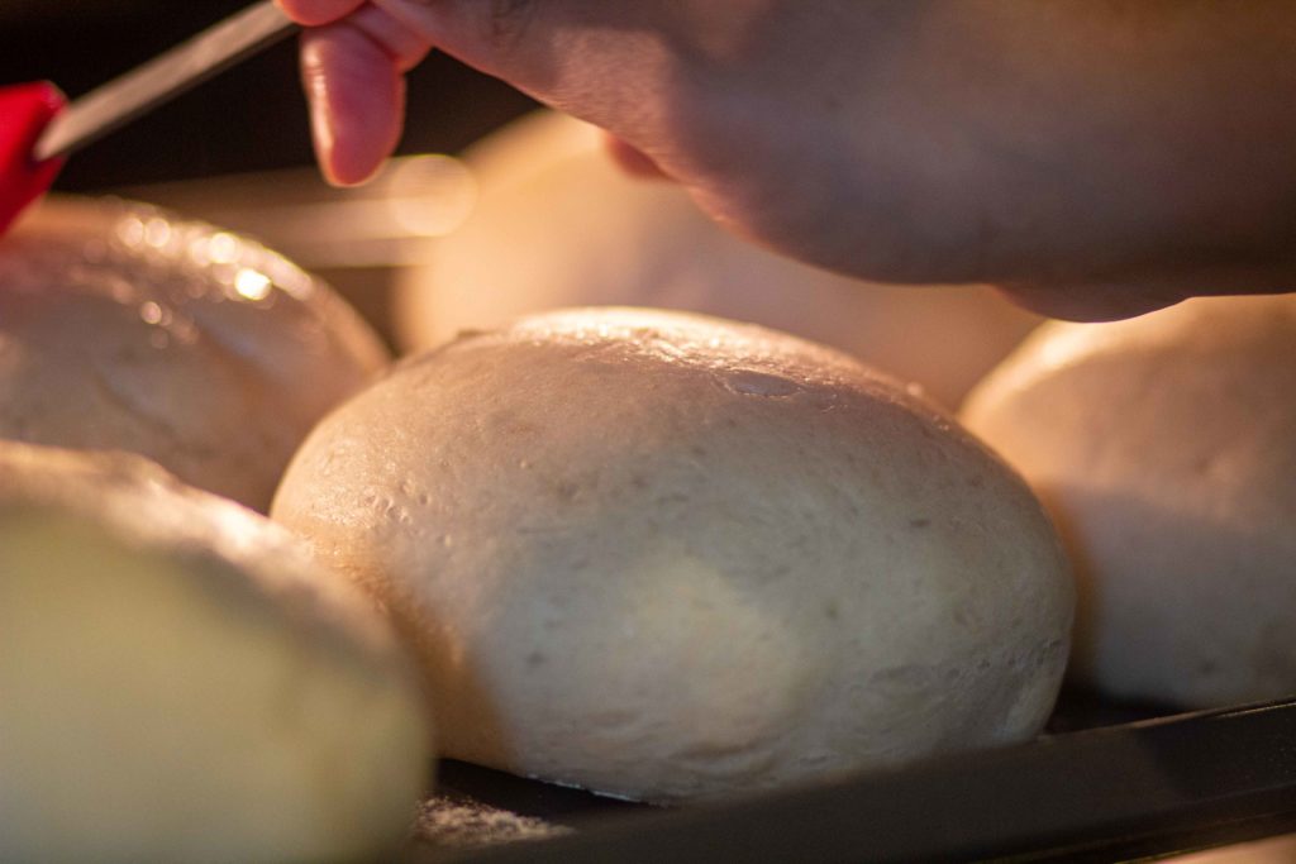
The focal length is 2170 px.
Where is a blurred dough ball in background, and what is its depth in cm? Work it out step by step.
Location: (667, 262)
Endpoints: (454, 230), (1015, 339)
Size in pixels = √((1015 - 454)² + (339 - 230)²) = 571 px
Actual size ≈ 9.2 cm
Depth = focal length × actual size / size in pixels = 2170 × 9.2 / 571 = 35.0 cm
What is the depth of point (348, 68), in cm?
27.4
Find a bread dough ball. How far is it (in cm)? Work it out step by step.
Location: (687, 555)
Endpoints: (285, 478), (1063, 634)
Size in pixels = √((1063 - 285)² + (634 - 478)²) = 793 px
Actual size ≈ 8.8 cm
Depth = focal length × actual size / size in pixels = 2170 × 8.8 / 793 = 24.1 cm
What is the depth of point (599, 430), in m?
0.244
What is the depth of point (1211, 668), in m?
0.267
